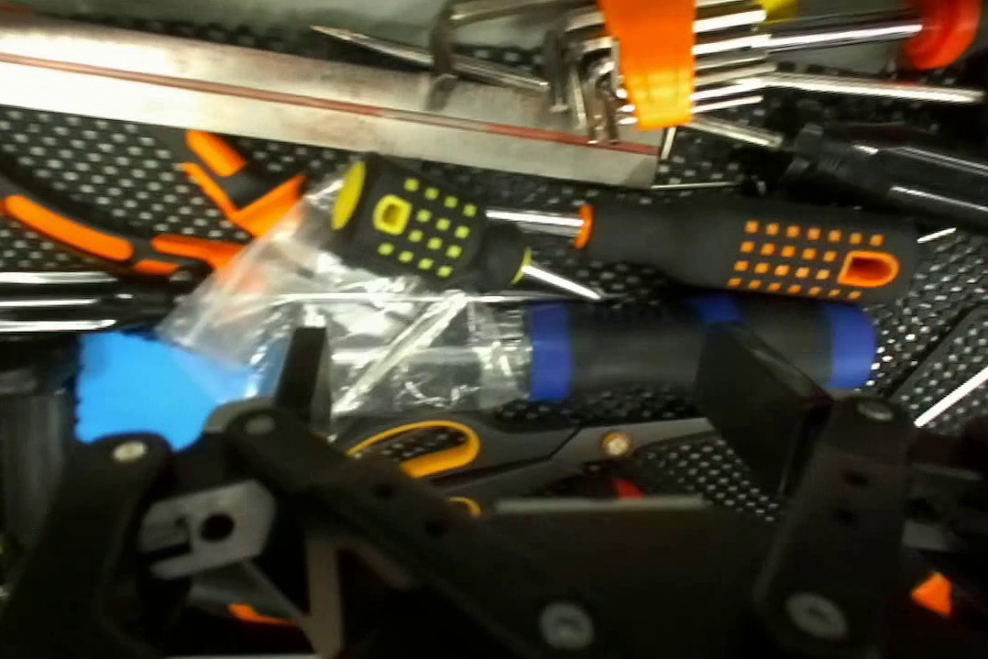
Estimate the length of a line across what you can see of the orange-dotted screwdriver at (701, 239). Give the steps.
Physical size ≈ 3.4 cm
Edge pixels: (697, 285), (706, 197)
Apparent size = √((706 - 697)² + (285 - 197)²) = 88 px
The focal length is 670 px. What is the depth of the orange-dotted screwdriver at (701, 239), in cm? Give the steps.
Distance = focal length × physical size / apparent size = 670 × 3.4 / 88 = 25.9 cm
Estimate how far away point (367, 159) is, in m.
0.227
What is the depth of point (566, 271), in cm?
27.6
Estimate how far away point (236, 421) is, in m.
0.112
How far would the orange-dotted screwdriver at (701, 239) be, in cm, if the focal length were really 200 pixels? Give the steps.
Distance = focal length × physical size / apparent size = 200 × 3.4 / 88 = 7.7 cm
